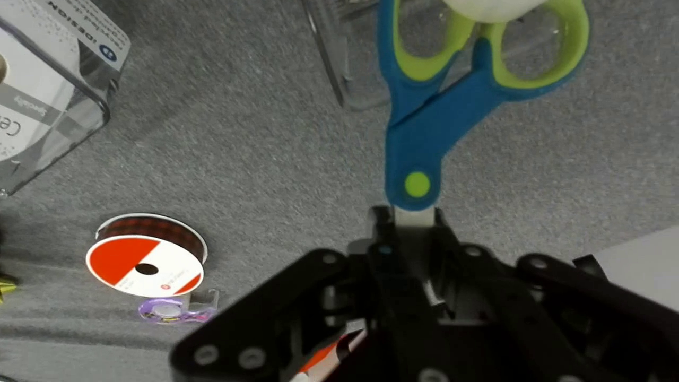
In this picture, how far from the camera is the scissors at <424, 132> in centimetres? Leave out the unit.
13.1
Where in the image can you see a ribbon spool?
<146, 265>
